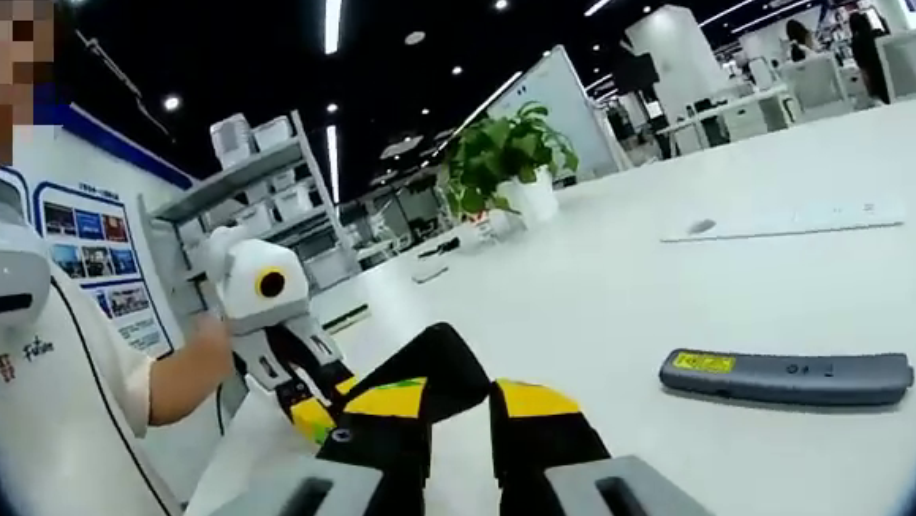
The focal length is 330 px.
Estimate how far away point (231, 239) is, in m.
0.23
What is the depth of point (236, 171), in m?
2.14
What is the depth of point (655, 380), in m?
0.15
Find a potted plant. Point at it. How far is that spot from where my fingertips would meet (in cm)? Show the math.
Where the fingertips would meet: pixel (483, 369), depth ≈ 12.8 cm
Potted plant: pixel (500, 165), depth ≈ 71.2 cm
Forward = object depth − fingertip depth = 71.2 − 12.8 = 58.4 cm
Right of the fingertips ≈ 8.7 cm
Down from the fingertips ≈ -20.2 cm
Straight-line distance = √(forward² + right² + down²) = √(58.4² + 8.7² + (-20.2)²) = 62.4 cm
